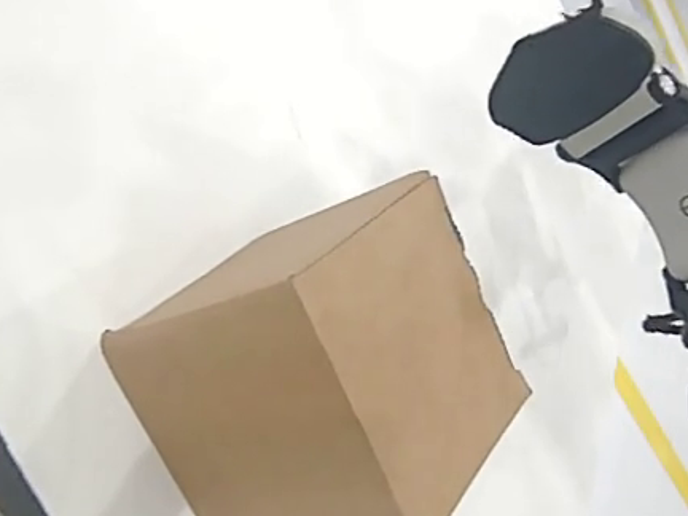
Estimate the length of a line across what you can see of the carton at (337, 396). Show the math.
Real size: about 10.9 cm
Edges: (169, 471), (496, 326)
Apparent size = sqrt((496 - 169)^2 + (471 - 326)^2) = 358 px
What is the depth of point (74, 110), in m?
0.23
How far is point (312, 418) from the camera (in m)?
0.19
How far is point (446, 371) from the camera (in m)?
0.22
